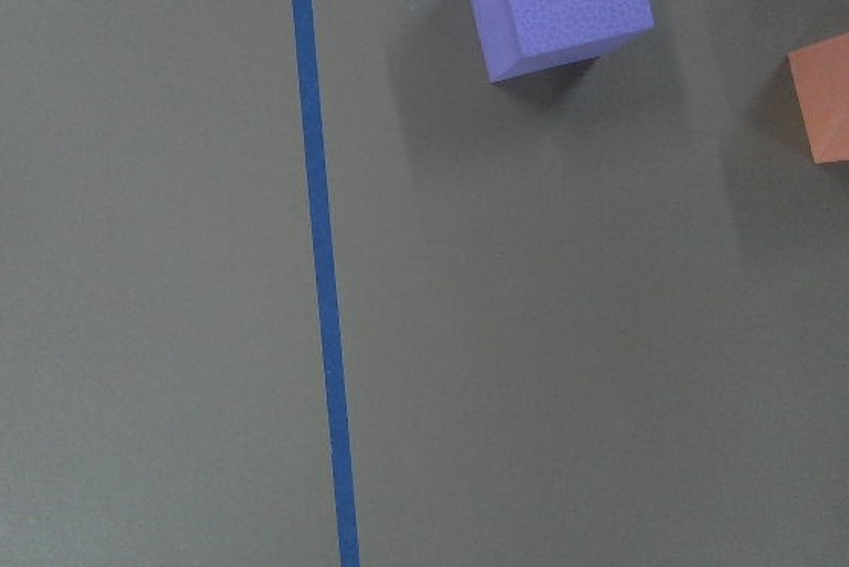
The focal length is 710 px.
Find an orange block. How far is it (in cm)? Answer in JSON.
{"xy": [820, 64], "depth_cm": 35.2}
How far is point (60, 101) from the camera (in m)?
0.356
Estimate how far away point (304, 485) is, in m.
0.362
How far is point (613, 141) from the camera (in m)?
0.370
